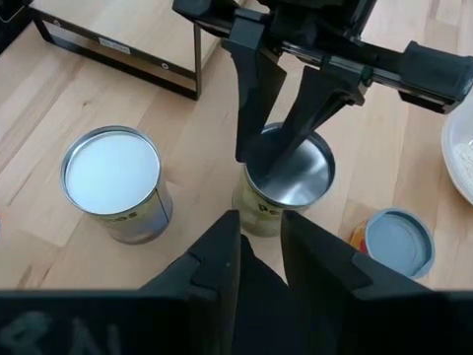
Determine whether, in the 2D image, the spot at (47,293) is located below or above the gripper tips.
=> In the 2D image, the spot at (47,293) is below the gripper tips.
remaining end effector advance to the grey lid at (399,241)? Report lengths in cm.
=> The grey lid at (399,241): 15.7 centimeters.
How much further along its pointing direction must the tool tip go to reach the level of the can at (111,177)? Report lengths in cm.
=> Estimated 11.3 centimeters.
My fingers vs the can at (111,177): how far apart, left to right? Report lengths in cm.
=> 9.3 centimeters left or so.
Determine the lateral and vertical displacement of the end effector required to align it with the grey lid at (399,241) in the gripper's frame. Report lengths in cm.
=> Move the gripper 14.3 centimeters right and 10.1 centimeters down.
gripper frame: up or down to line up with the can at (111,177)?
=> For pointing at the can at (111,177), the required vertical shift in the gripper frame is down.
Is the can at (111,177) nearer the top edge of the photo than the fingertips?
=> Yes.
